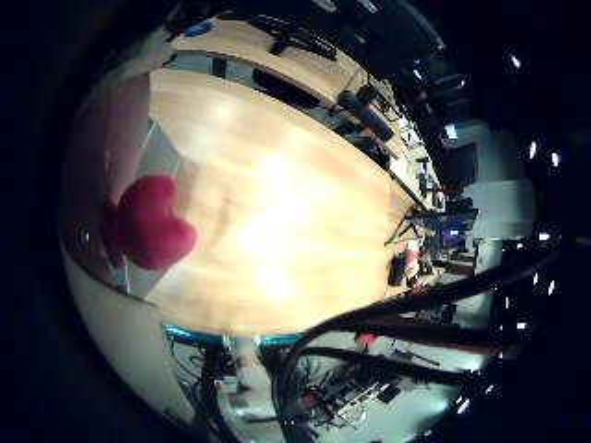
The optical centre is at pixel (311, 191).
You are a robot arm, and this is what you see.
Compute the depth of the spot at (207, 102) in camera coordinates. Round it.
28 cm
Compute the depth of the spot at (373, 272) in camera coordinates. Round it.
58 cm
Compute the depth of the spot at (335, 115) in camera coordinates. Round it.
133 cm
